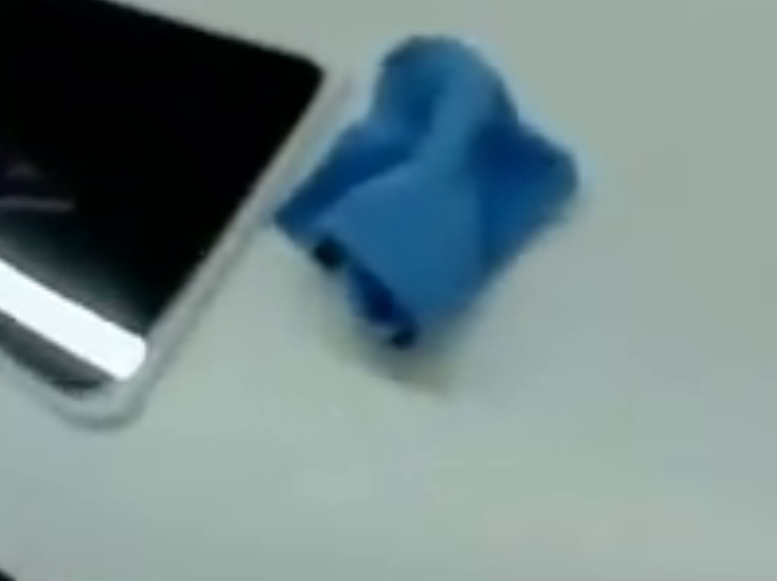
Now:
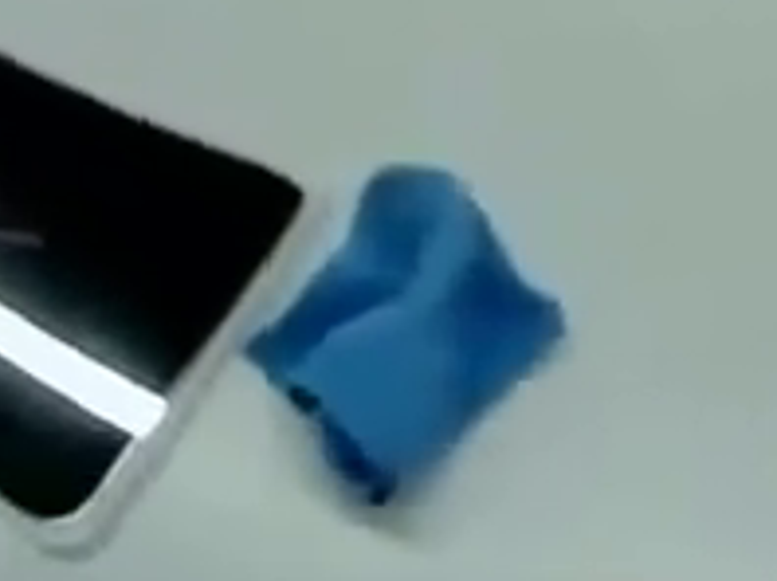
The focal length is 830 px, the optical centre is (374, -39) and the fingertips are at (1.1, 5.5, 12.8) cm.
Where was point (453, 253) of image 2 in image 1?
[469, 114]
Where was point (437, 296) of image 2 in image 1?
[455, 154]
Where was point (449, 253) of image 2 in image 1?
[464, 114]
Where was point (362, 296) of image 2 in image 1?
[383, 157]
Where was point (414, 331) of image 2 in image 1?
[434, 186]
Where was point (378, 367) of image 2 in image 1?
[401, 218]
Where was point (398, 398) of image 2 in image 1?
[421, 247]
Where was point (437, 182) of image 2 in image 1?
[453, 50]
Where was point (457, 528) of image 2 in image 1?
[481, 383]
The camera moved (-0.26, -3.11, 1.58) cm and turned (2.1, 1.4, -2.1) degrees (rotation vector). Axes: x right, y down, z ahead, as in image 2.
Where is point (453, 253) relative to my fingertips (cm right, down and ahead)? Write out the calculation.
In image 1: (469, 114)
Lens distortion: too large to triangulate
Depth ≈ 25.1 cm
Right of the camera ≈ 2.5 cm
Down from the camera ≈ 9.3 cm
Offset = (right, down, depth) - fingertips = (2.5, 9.3, 25.1) - (1.1, 5.5, 12.8) = (1.4, 3.8, 12.3) cm
Between the fingers? no
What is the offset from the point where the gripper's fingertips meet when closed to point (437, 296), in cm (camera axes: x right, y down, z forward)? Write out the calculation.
In image 1: (455, 154)
Lens distortion: too large to triangulate
Depth ≈ 23.9 cm
Right of the camera ≈ 1.9 cm
Down from the camera ≈ 10.2 cm
Offset = (right, down, depth) - fingertips = (1.9, 10.2, 23.9) - (1.1, 5.5, 12.8) = (0.8, 4.7, 11.1) cm
Between the fingers? no
